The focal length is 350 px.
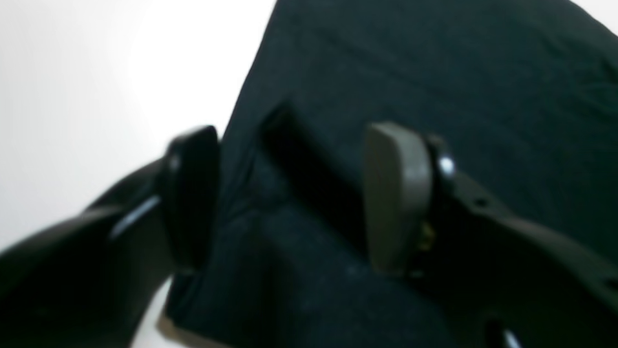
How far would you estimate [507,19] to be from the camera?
277 millimetres

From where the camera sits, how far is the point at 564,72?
286mm

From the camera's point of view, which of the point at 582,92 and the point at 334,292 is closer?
the point at 334,292

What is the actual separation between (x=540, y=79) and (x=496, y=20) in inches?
2.21

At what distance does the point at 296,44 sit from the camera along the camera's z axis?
211mm

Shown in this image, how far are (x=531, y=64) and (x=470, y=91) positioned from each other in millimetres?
72

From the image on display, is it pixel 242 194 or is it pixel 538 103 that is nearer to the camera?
pixel 242 194

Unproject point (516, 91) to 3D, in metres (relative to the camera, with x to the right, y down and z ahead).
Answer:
(0.151, -0.060, 0.260)

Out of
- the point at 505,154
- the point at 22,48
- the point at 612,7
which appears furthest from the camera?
the point at 612,7

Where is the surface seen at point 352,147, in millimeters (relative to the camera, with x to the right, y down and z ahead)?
(25, -16, 206)

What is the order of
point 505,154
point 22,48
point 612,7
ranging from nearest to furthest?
1. point 22,48
2. point 505,154
3. point 612,7

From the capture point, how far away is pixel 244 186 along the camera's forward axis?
7.13 inches

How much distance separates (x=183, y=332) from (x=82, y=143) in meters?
0.101

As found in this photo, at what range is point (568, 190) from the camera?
261mm

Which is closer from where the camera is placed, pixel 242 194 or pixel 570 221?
pixel 242 194

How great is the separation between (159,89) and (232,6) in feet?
0.222

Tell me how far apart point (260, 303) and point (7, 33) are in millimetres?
182

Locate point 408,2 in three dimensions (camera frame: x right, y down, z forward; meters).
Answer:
(0.070, -0.121, 0.248)

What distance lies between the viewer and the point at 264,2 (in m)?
0.210

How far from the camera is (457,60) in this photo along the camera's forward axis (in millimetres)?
248

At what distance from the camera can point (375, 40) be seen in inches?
9.09

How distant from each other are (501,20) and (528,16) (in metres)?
0.030

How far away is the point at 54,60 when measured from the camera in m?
0.167
